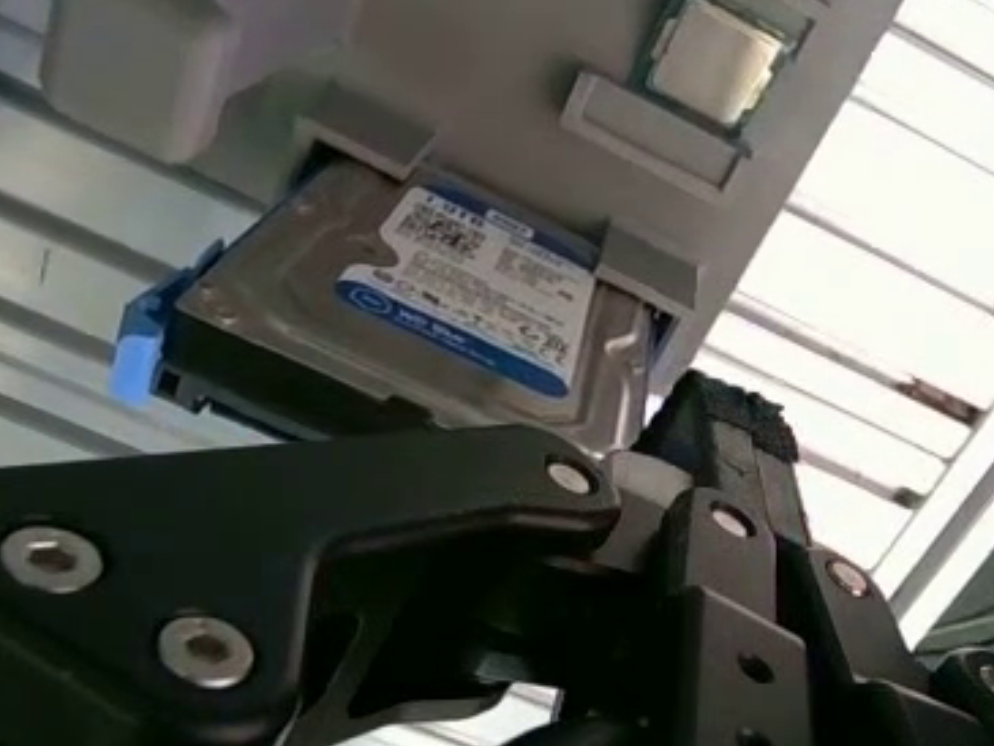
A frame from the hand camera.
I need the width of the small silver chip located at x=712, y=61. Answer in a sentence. The breadth of the small silver chip located at x=712, y=61 is about 3 centimeters.
